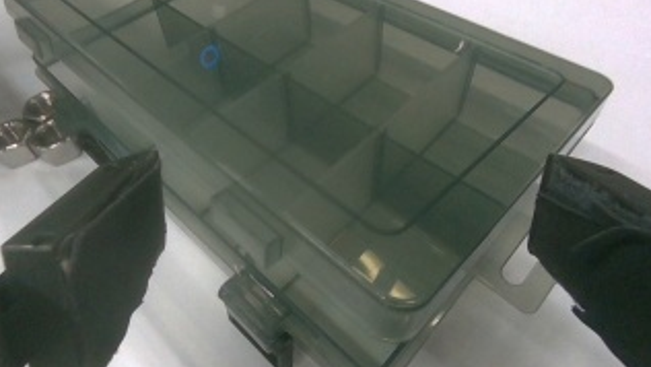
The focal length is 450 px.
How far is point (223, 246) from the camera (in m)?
0.13
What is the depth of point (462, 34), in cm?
18.7
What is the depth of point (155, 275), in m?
0.17
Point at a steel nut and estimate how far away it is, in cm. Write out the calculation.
Position in the image: (7, 145)
Endpoints: (3, 125), (17, 166)
Span in pixels = sqrt((17 - 3)**2 + (166 - 125)**2) = 43 px
Real span ~ 2.1 cm
Depth = focal length * real span / span in pixels = 450 * 2.1 / 43 = 22.0 cm
